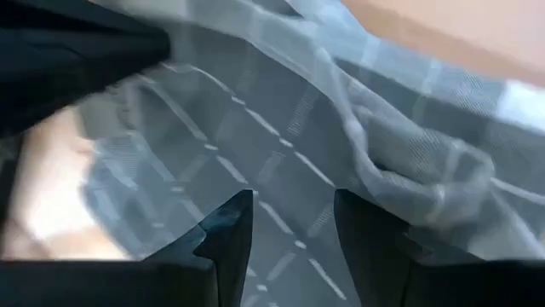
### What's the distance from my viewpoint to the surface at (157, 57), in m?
0.123

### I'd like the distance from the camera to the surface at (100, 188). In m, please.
0.198

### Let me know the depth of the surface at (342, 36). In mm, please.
146

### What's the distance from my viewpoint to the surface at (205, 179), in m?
0.170

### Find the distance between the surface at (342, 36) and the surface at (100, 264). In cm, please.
14.8

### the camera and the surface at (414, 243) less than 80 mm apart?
yes

